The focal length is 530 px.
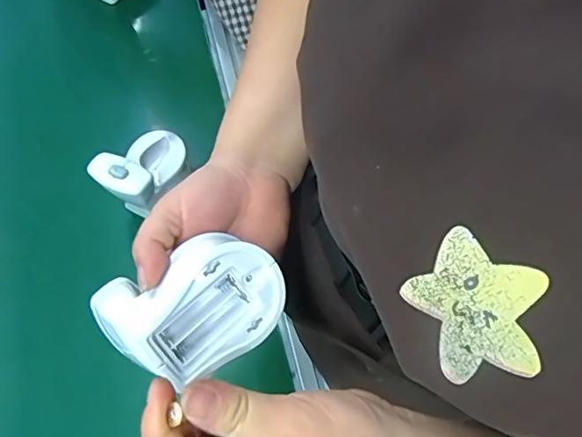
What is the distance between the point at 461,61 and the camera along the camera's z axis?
21.5 centimetres

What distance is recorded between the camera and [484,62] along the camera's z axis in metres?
0.209

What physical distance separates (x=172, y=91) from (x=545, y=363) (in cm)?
89.2

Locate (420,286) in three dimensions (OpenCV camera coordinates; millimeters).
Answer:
(60, 32, 252)

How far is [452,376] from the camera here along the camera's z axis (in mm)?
242

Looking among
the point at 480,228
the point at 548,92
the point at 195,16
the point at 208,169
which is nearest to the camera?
the point at 548,92

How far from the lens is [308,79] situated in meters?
0.295

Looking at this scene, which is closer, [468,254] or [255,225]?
[468,254]

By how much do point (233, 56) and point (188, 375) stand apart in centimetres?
54.5

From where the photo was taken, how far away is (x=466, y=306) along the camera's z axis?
23.3cm

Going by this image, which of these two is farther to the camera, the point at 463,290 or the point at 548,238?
the point at 463,290

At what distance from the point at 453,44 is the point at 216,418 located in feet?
0.617

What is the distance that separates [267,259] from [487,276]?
5.03 inches

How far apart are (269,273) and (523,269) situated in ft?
0.472

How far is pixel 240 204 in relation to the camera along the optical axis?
1.134ft

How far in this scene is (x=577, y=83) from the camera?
189 millimetres

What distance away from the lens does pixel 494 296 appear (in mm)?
224

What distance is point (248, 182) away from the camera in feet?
1.144

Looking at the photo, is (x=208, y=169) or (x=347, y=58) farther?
(x=208, y=169)

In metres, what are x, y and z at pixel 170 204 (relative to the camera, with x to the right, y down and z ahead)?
(-0.076, -0.009, 0.329)

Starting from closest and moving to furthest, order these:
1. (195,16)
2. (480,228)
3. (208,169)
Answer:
(480,228) < (208,169) < (195,16)

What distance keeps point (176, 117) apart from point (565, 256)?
0.897 metres

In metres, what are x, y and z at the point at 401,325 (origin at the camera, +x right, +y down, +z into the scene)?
(0.054, 0.052, 0.261)
